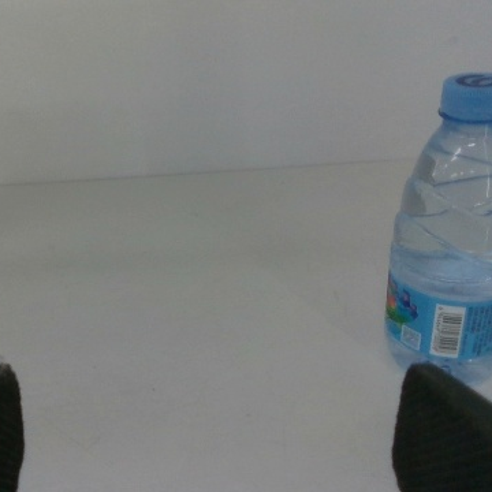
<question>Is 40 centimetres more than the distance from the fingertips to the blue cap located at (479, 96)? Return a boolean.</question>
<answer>True</answer>
